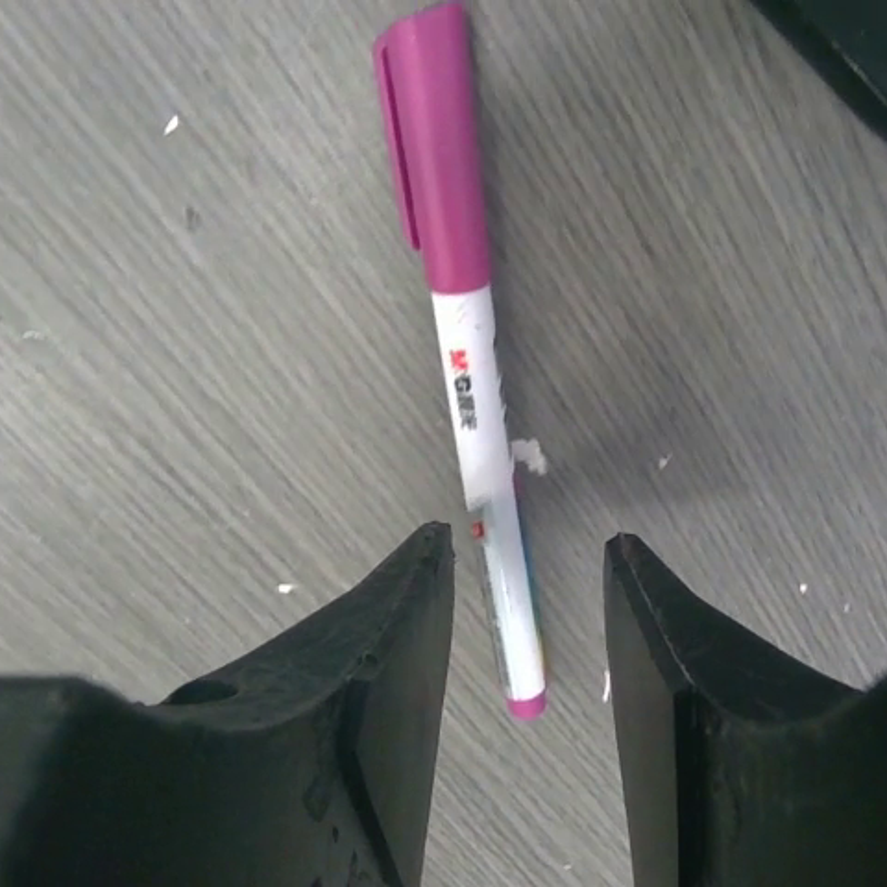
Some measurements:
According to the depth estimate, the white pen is 113 mm from the camera.
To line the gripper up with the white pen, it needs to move 14 mm left.
